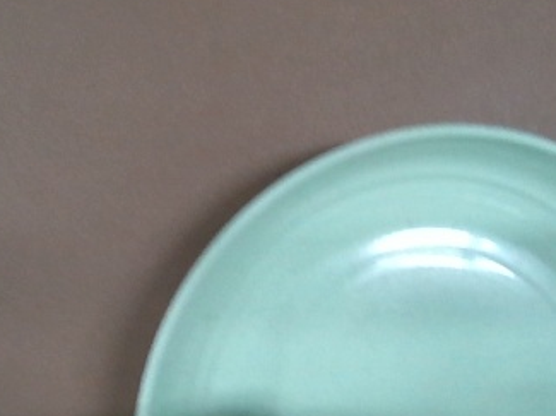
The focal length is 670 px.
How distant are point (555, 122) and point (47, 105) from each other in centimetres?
17.5

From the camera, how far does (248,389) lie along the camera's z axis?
21.4 cm

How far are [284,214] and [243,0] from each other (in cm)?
7.4

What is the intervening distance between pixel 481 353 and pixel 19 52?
0.18 meters

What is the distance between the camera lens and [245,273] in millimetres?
205

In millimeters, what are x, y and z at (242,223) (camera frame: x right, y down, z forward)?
(-10, 4, 191)

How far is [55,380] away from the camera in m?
0.21

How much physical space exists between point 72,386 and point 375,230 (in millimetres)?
111

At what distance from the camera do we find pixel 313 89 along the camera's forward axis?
8.83 inches

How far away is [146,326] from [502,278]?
0.402 ft

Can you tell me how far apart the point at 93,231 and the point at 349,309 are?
0.09 metres

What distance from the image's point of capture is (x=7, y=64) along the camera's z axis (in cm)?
21.0

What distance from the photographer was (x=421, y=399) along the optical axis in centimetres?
22.5

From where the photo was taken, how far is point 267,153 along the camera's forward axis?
222 mm

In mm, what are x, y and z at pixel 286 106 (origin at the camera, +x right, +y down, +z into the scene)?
(3, -34, 223)

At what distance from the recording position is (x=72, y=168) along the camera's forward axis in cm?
21.2

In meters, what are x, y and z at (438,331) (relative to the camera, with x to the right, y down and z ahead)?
(0.055, 0.042, 0.226)

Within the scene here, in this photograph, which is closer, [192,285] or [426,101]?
[192,285]

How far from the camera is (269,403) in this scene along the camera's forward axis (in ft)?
0.71

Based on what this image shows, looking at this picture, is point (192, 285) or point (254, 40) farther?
point (254, 40)

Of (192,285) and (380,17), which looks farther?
(380,17)
